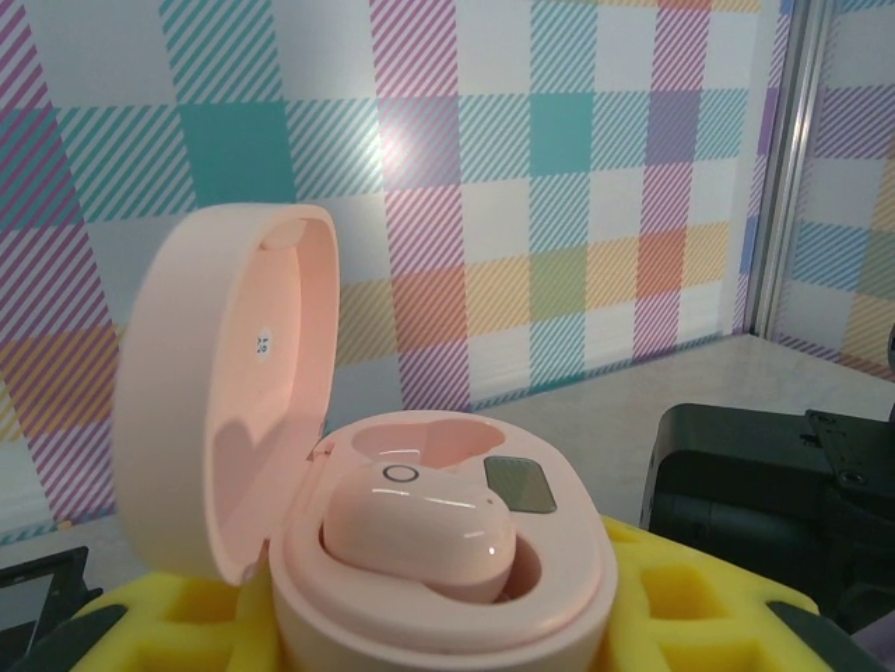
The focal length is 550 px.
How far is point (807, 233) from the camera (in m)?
0.791
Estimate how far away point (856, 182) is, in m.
0.724
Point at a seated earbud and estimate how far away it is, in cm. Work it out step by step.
Location: (434, 528)
Endpoints: (331, 497), (514, 556)
Apparent size = sqrt((514 - 331)^2 + (556 - 497)^2) = 192 px
Actual size: about 2.0 cm
Distance = focal length * actual size / apparent size = 550 * 2.0 / 192 = 5.7 cm
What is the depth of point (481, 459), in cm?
8.0
